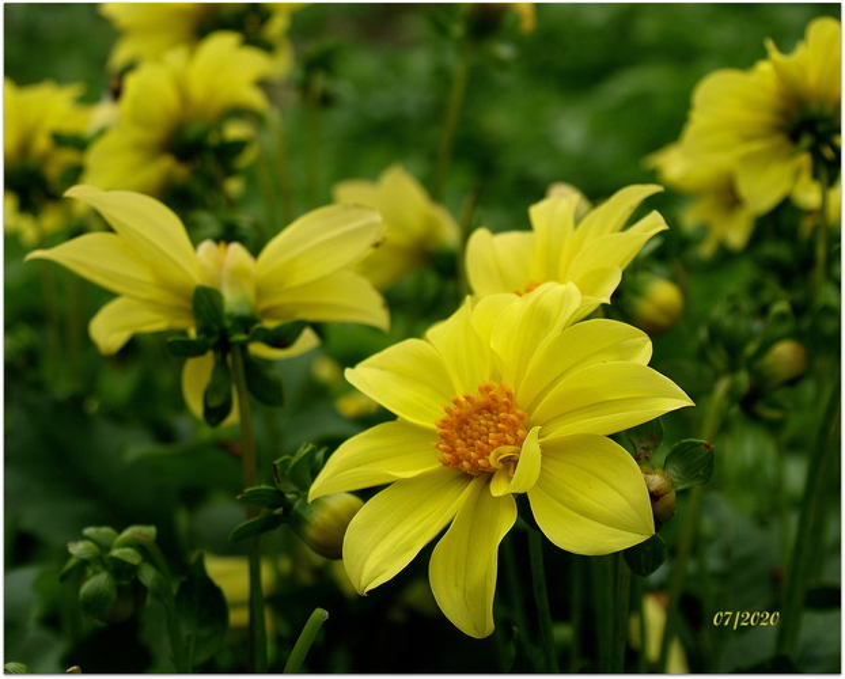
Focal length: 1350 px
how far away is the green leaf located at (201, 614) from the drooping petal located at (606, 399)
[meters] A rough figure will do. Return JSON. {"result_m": 0.12}
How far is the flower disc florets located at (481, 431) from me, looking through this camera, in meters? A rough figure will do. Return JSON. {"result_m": 0.31}
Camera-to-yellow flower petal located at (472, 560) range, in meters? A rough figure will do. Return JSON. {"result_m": 0.30}
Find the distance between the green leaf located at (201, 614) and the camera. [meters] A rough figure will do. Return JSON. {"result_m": 0.34}
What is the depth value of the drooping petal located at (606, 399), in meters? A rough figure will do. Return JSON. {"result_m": 0.30}
